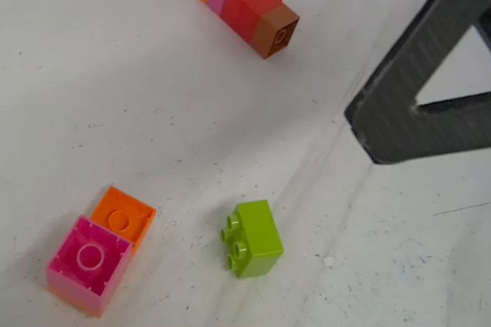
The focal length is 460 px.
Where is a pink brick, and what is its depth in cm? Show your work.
Position in the image: (87, 267)
Endpoints: (58, 249), (119, 282)
Size in pixels = sqrt((119 - 58)**2 + (282 - 249)**2) = 69 px
Physical size ~ 3.4 cm
Distance from the camera = focal length * physical size / size in pixels = 460 * 3.4 / 69 = 22.7 cm
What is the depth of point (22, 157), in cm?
28.2
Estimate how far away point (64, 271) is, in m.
0.22
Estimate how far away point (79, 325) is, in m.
0.23
